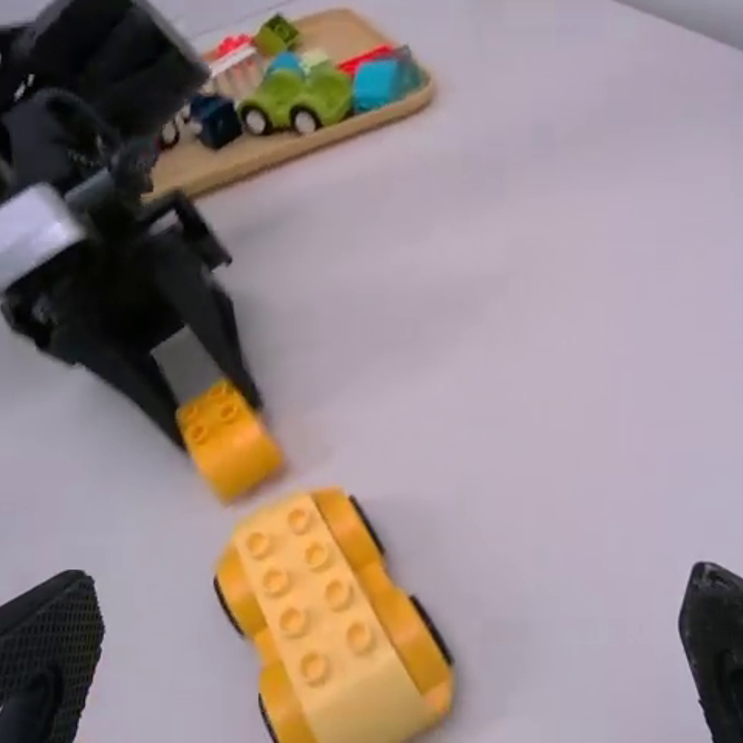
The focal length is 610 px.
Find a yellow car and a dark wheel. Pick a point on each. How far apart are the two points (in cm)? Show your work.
Yellow car: pixel (356, 661), depth ≈ 18.3 cm
Dark wheel: pixel (449, 658), depth ≈ 20.7 cm
Difference across the image ≈ 3.2 cm
Depth difference = 20.7 - 18.3 = 2.4 cm
Total distance = √(difference across the image² + depth difference²) = √(3.2² + 2.4²) = 4.0 cm
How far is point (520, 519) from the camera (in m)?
0.24
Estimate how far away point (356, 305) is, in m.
0.35
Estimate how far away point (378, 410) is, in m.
0.29
